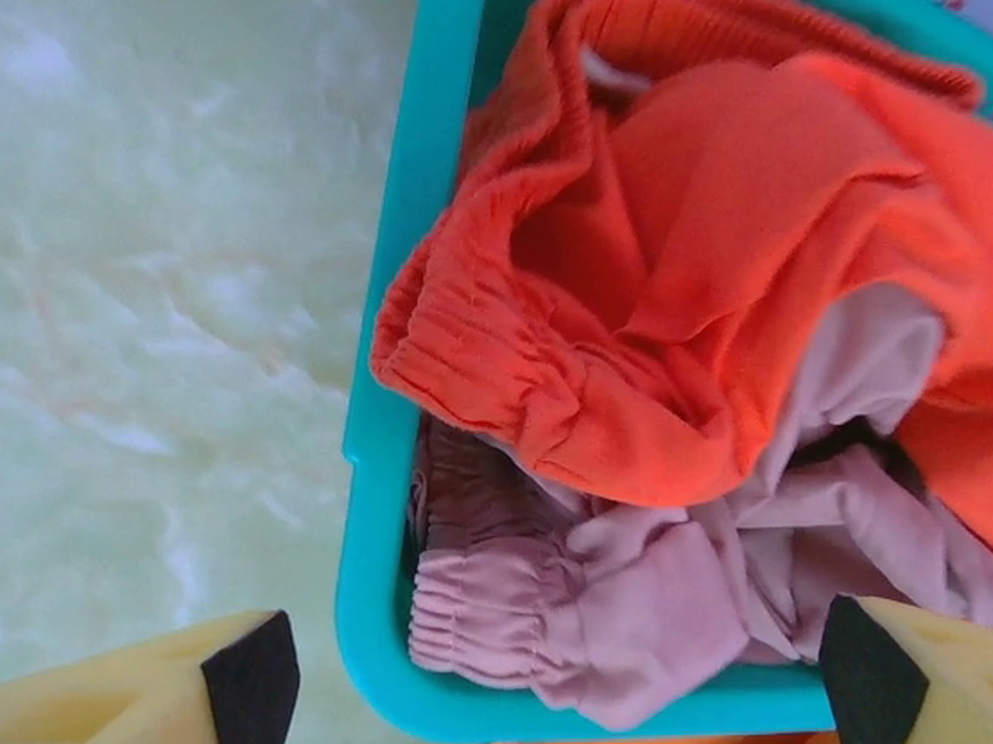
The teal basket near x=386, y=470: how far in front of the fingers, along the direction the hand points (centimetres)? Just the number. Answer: 6.8
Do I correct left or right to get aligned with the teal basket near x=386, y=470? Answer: left
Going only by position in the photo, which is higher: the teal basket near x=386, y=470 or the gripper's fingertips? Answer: the teal basket near x=386, y=470
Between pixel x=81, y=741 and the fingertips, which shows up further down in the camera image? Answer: pixel x=81, y=741
